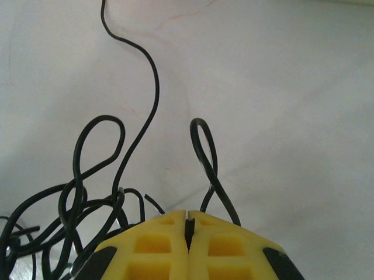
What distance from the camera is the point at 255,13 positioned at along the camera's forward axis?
0.139m

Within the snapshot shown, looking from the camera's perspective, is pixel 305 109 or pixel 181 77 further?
pixel 181 77

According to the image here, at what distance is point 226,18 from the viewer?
0.147 meters

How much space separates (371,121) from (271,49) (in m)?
0.064

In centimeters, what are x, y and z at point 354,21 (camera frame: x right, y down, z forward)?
(8.6, -6.1, 11.7)

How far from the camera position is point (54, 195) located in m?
0.200

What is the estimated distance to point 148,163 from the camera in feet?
0.529

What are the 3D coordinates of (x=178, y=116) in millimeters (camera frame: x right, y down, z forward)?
(-5, -16, 155)

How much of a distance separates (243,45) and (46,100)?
0.184 metres

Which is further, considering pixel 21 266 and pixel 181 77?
pixel 21 266

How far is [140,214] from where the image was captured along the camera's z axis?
0.160 meters

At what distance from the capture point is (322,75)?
121 millimetres

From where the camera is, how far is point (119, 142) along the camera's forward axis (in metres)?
0.171

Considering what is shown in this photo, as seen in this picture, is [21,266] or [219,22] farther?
[21,266]

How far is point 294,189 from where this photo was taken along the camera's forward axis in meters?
0.121

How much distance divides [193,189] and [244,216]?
1.36 inches

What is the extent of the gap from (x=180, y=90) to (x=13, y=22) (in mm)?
233
